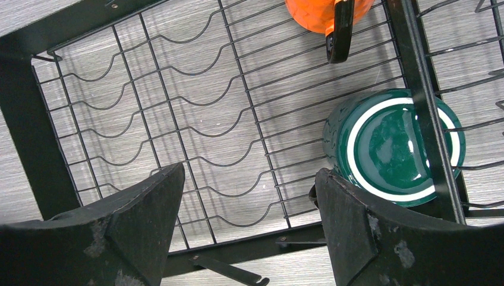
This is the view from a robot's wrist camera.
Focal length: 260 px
what sideways move puts the gripper in line with the dish rack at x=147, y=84? Report lengths in centimetres. Roughly is fine. Don't use digits. twelve centimetres left
what sideways move puts the gripper in line with the orange mug? Report lengths in centimetres. Roughly is fine. Don't use digits. six centimetres right
Report the depth value at the dish rack. Report lengths in centimetres. Roughly is fine. Don't use digits. twenty-nine centimetres
How far in front of the end effector tip, along its axis, is the orange mug? Report lengths in centimetres. Roughly is fine. Don't use digits. thirteen centimetres
